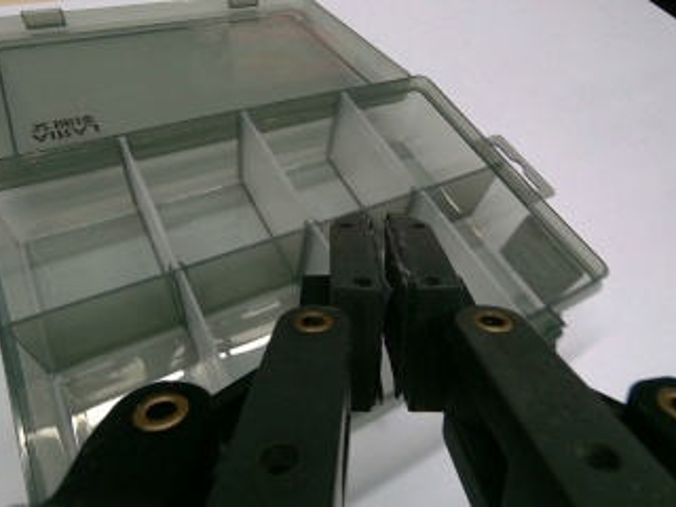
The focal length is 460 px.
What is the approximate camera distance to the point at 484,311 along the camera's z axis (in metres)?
0.076

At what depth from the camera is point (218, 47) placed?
0.281 meters

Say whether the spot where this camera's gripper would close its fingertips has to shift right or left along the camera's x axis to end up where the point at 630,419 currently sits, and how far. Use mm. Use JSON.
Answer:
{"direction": "right", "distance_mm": 31}

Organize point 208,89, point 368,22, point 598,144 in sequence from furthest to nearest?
point 368,22 → point 598,144 → point 208,89

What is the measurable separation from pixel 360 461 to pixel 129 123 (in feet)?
0.633

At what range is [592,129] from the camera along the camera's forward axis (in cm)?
30.4

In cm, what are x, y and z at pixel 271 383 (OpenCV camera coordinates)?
(-0.9, 1.7, 6.0)

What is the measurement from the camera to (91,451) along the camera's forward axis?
53 mm

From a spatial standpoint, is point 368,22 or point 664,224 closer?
point 664,224

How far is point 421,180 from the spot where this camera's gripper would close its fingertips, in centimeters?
14.1

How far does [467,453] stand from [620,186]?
0.862ft

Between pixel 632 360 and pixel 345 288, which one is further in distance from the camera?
pixel 632 360

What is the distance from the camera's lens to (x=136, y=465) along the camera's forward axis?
0.165ft

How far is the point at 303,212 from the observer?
0.553 ft

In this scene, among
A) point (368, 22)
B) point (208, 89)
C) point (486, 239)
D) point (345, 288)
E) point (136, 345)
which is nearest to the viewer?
point (345, 288)

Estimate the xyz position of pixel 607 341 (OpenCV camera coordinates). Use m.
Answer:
(0.125, 0.041, 0.208)

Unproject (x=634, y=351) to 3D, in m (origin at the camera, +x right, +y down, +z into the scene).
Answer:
(0.138, 0.046, 0.208)

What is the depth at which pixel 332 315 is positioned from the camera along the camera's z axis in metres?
0.075

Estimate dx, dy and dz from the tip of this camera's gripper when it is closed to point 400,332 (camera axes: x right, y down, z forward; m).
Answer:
(0.004, 0.019, -0.024)

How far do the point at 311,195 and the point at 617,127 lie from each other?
231 millimetres

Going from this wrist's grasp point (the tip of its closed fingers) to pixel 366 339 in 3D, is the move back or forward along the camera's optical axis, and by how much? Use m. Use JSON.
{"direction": "back", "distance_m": 0.026}

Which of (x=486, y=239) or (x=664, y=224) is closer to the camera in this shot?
(x=486, y=239)

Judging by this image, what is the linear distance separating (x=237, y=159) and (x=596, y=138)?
0.238 metres

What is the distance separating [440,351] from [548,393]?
0.025m

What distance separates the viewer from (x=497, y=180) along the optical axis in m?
0.206

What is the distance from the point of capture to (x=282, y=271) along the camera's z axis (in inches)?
7.03

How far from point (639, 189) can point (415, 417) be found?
214mm
